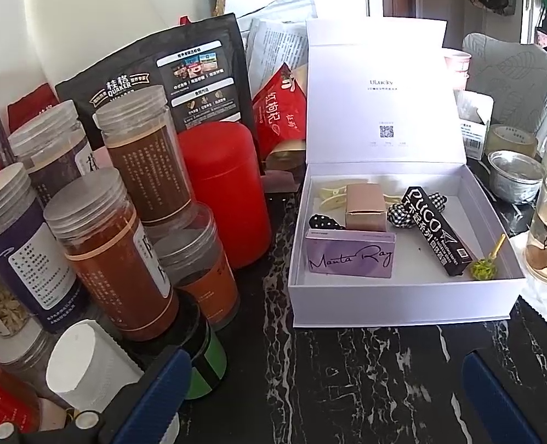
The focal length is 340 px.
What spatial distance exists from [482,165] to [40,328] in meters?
0.65

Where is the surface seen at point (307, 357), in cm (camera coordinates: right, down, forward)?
(2.9, 12.2, 28.6)

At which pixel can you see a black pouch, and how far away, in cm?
(172, 73), 36.7 cm

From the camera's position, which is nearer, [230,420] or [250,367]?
[230,420]

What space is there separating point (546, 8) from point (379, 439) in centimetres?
215.0

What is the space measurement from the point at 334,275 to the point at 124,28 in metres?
0.53

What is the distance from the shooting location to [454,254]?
310 mm

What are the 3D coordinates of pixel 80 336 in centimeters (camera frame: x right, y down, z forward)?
(-12.7, 6.9, 18.2)

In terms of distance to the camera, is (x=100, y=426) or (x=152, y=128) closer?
(x=100, y=426)

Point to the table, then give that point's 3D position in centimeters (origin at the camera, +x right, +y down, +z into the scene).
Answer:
[380,428], at (8.0, 16.3, 21.8)

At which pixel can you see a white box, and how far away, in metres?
(402, 297), 0.268 metres

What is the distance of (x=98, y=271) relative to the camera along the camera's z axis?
19.1cm

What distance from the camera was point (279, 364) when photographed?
285mm

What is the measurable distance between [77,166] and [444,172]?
428 millimetres

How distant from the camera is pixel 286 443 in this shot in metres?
0.23

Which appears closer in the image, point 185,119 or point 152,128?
point 152,128

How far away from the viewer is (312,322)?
0.31 metres

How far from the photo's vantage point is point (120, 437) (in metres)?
0.06

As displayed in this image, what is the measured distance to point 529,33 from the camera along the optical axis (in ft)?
4.20

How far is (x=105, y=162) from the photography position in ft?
0.90
